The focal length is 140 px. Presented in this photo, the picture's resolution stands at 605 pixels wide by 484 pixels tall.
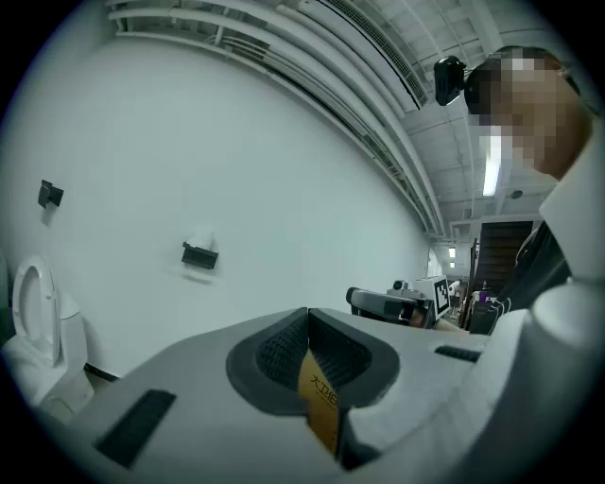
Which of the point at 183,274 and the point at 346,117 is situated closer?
the point at 183,274

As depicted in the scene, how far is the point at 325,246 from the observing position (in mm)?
1080

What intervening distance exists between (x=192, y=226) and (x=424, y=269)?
163.30 inches

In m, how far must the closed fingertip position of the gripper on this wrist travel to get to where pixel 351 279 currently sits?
1.248

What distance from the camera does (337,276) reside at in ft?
3.755

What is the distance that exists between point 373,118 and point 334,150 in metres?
0.468

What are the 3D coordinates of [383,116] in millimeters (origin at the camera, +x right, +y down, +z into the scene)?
(735, -1144, 969)

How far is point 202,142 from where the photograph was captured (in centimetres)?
61.7

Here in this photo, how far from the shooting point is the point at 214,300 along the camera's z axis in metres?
0.662

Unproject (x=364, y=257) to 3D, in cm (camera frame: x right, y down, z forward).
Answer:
(60.4, 17.3, 135.3)

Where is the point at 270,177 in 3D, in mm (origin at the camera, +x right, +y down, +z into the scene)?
(-208, -400, 849)

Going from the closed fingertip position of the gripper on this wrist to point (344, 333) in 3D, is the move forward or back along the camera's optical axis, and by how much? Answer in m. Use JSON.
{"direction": "back", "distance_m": 0.042}

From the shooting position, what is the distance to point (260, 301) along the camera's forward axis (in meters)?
0.801

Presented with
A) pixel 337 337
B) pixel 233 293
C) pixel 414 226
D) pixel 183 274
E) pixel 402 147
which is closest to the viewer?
pixel 337 337

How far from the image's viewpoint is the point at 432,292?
0.548ft

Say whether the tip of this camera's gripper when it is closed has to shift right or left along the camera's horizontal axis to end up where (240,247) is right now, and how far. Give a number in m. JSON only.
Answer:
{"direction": "left", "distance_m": 0.357}

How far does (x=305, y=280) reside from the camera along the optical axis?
97.8 cm

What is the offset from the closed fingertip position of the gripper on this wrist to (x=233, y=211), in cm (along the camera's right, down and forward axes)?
(-39.2, -21.3, 62.2)

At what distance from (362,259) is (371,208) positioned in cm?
56.4

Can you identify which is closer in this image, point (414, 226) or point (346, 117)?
point (346, 117)

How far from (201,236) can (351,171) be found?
4.416 feet

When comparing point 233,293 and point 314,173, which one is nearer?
point 233,293

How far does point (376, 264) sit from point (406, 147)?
1277 mm

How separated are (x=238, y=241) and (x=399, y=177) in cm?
204.4

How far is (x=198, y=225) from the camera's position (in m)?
0.631

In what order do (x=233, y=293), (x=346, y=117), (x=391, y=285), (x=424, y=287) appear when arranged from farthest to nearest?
1. (x=391, y=285)
2. (x=346, y=117)
3. (x=233, y=293)
4. (x=424, y=287)

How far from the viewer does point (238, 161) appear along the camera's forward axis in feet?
2.419
